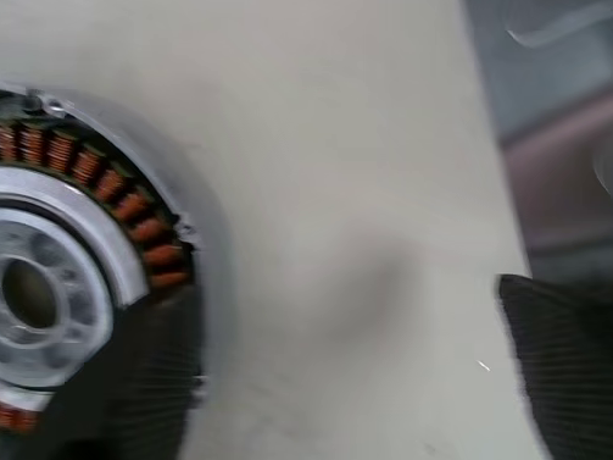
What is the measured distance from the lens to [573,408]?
2.93 inches

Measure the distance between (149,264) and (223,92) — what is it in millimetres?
48

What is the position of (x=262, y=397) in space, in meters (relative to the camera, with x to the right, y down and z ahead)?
(-0.013, 0.048, 0.136)

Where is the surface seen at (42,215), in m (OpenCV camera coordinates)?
(-0.064, -0.004, 0.115)

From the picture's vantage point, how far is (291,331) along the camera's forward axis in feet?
0.436

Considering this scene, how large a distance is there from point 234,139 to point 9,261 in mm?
66

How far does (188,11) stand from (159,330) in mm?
86

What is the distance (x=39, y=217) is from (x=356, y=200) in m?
0.079

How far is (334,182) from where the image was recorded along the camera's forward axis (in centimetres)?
12.6

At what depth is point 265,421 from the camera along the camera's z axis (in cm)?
13.7

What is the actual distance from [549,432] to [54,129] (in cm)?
12.1

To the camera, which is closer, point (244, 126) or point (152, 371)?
point (152, 371)

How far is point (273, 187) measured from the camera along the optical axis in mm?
127

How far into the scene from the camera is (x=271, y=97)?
0.125 meters

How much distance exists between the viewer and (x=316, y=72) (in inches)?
4.88

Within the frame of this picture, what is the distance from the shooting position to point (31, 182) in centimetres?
11.3

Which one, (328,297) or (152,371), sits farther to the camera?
(328,297)

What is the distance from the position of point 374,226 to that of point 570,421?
0.065m

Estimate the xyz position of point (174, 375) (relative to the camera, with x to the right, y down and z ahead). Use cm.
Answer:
(-2.2, 2.4, 7.9)

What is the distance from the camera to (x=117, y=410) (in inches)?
2.38
